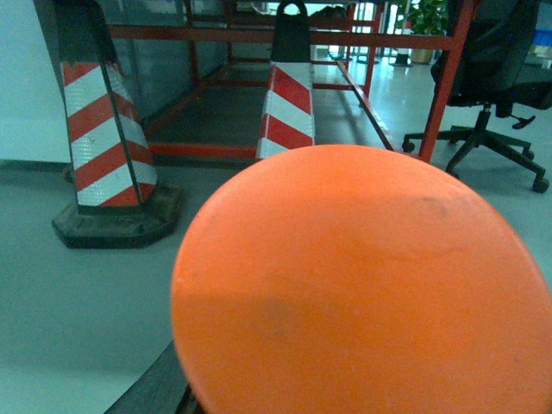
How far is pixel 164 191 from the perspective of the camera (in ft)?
3.946

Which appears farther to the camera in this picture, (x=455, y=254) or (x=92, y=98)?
(x=92, y=98)

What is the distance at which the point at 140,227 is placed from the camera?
1.038 m

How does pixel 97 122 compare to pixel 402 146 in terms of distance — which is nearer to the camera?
pixel 97 122

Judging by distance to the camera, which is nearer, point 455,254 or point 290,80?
point 455,254

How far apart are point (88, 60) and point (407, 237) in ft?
3.400

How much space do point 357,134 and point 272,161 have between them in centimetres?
203.8

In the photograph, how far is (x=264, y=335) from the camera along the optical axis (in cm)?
6.9

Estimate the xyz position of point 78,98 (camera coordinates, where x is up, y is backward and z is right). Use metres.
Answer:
(0.306, -0.910, -0.537)

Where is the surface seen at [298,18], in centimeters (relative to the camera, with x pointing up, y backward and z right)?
(52.1, -91.8, 4.1)

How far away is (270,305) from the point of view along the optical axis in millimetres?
71

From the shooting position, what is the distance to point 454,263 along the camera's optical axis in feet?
0.241

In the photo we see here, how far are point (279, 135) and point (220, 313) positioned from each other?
96.3 cm

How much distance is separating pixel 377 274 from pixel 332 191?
0.024m

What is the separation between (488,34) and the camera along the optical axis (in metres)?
1.283

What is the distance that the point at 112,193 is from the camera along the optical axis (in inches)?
40.29

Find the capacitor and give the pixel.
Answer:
(362, 285)

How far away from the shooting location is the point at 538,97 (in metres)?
1.330
